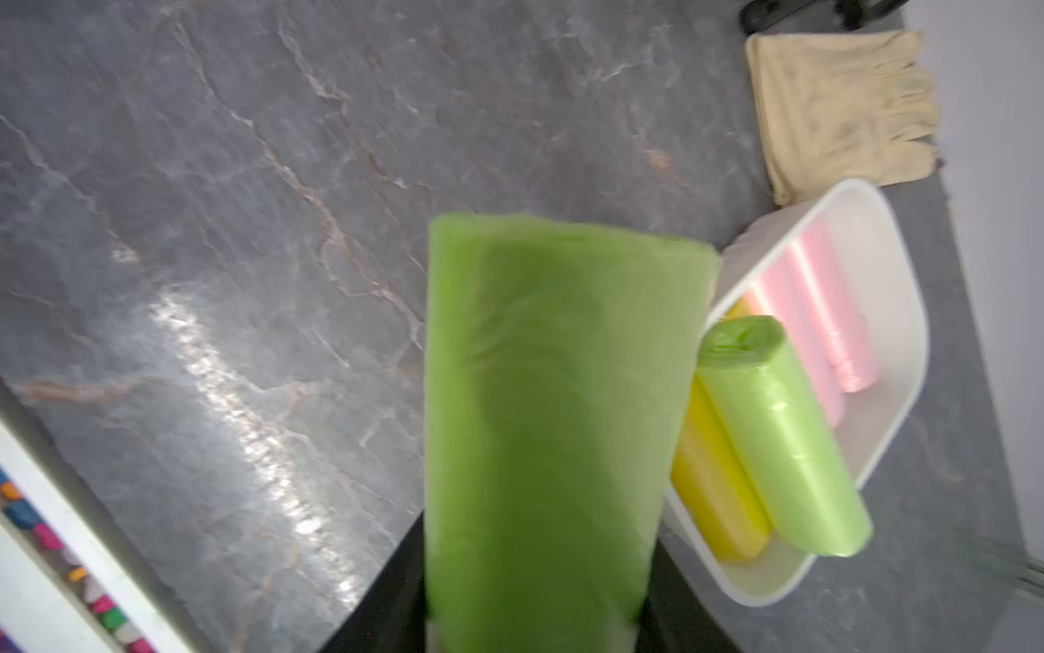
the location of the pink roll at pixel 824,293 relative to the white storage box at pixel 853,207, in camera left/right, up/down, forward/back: 16 millimeters left, 54 millimeters down and 5 millimeters forward
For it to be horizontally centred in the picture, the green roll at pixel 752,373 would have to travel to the left.
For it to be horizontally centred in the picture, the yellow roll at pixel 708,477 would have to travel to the left.
